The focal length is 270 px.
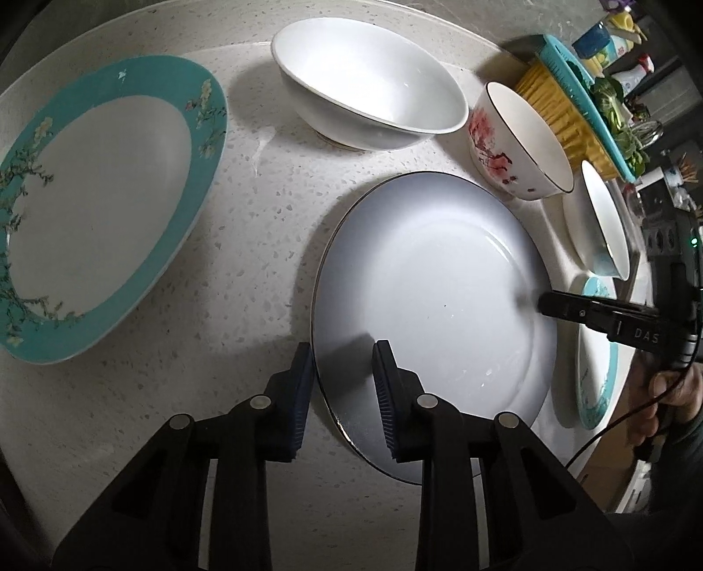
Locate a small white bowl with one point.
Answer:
(602, 223)

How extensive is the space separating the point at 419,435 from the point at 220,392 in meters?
0.085

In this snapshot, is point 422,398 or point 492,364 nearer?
point 422,398

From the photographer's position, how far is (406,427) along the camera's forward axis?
6.7 centimetres

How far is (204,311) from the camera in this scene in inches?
4.33

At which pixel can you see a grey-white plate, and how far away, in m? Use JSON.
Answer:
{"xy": [440, 285], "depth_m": 0.140}

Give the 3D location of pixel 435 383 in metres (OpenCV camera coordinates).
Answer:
(0.047, 0.052, 0.128)

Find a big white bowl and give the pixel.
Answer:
(368,88)

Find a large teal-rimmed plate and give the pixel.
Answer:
(100, 210)

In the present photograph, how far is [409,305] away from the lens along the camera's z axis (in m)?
0.131

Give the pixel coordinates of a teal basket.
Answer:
(570, 88)

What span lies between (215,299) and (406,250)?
0.315 ft

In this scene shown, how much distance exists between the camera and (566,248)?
0.225 m

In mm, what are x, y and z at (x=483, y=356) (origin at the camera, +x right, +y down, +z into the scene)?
(81, 43, 141)

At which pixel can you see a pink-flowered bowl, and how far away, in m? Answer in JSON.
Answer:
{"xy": [517, 140], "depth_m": 0.138}

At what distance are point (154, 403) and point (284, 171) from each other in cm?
13.5

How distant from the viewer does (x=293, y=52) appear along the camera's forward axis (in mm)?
111

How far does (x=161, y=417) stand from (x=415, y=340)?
128 mm

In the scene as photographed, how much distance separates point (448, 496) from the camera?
40 mm

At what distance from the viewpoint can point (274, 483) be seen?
0.100 metres

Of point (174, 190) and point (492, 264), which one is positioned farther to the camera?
point (492, 264)

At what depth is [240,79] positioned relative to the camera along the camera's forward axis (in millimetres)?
144

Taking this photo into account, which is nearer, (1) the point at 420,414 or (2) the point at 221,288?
(1) the point at 420,414
